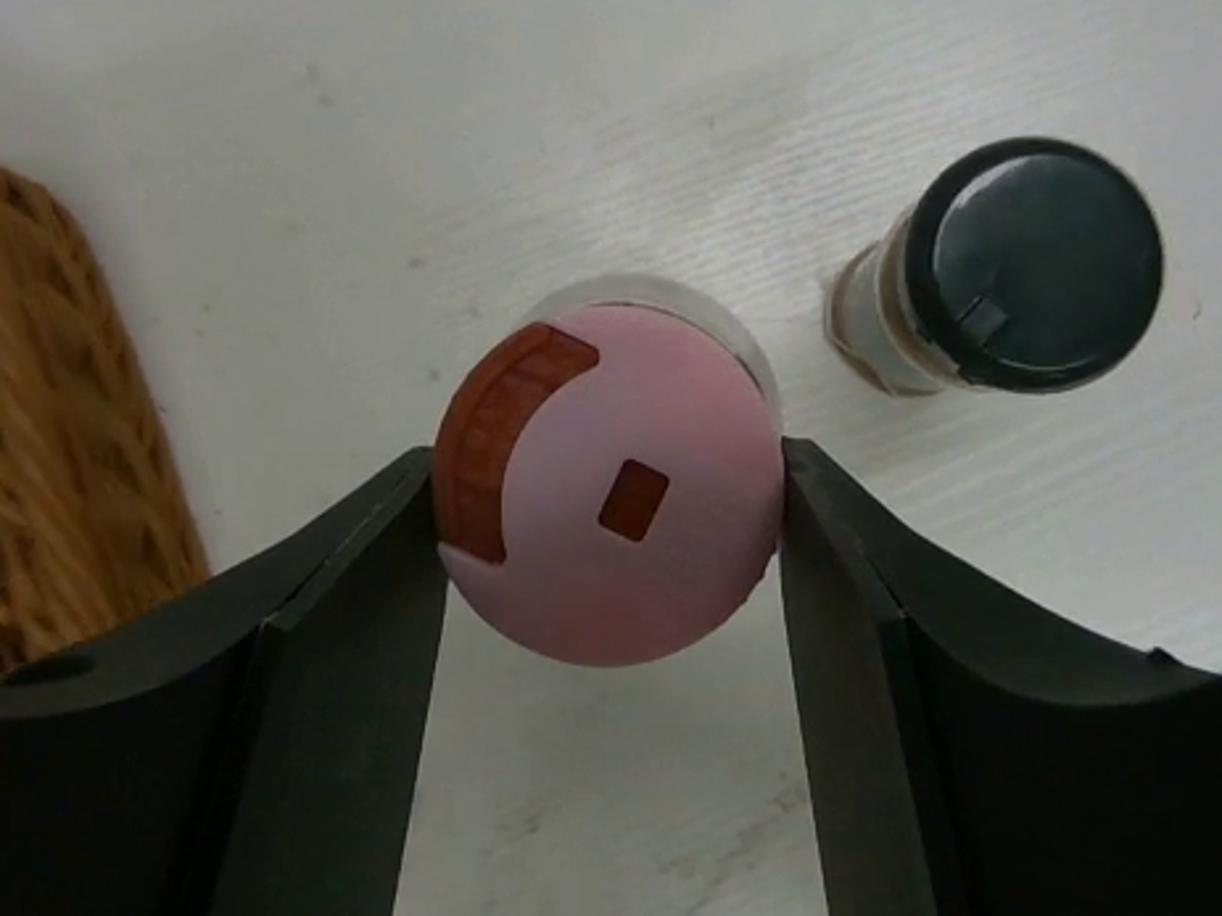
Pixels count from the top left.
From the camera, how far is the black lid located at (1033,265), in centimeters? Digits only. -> 16.5
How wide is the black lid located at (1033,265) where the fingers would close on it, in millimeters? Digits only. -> 40
